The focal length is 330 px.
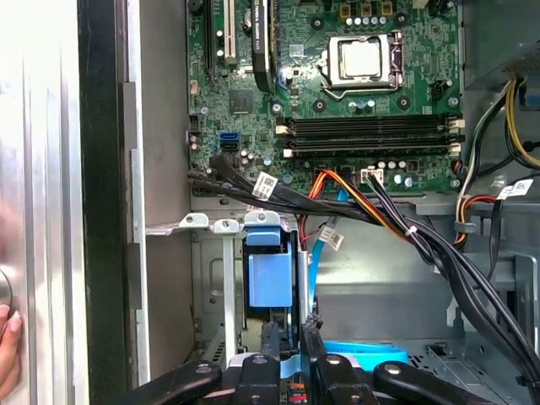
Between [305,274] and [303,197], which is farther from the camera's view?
[303,197]

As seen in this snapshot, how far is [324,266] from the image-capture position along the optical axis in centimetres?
32.0

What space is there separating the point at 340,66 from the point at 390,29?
2.23 inches

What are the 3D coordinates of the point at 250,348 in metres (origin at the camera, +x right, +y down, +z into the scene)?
(-0.010, 0.073, 0.171)

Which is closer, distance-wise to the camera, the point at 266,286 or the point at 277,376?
the point at 277,376

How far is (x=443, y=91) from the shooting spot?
11.60 inches

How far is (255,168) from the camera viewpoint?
0.995 feet

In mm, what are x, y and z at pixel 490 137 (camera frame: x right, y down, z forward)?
(200, -63, 300)

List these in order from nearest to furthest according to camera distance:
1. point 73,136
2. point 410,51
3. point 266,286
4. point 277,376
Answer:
point 277,376 < point 266,286 < point 410,51 < point 73,136

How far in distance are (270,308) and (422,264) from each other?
20.5cm

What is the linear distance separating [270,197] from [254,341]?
102mm

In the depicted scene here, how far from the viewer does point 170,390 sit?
0.305 feet

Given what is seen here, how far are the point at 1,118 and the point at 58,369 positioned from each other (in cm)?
26.5

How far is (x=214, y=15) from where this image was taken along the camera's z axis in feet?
0.988

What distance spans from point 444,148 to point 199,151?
0.212 m

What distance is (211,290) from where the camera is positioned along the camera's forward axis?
0.320 m

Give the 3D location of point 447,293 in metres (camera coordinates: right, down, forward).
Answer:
(0.168, 0.082, 0.314)

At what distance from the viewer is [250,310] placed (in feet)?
0.554

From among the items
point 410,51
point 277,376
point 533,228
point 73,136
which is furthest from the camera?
point 73,136

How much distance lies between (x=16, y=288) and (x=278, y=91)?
33.1cm

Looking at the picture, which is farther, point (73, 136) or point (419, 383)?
point (73, 136)

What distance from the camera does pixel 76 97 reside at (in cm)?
33.4

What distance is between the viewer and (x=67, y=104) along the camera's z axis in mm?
334
